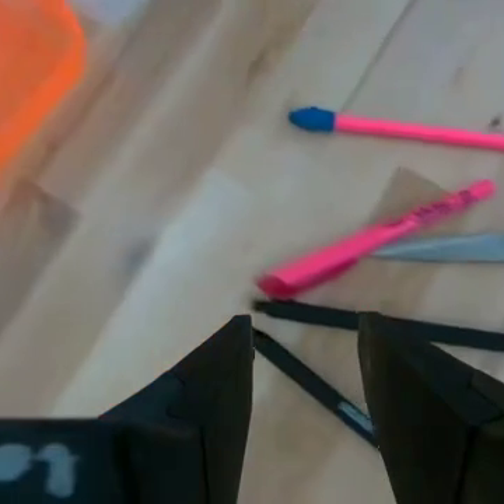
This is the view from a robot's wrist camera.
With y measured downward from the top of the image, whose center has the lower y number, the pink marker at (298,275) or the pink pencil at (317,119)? The pink pencil.
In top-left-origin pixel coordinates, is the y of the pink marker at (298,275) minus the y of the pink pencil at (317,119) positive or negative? Positive.
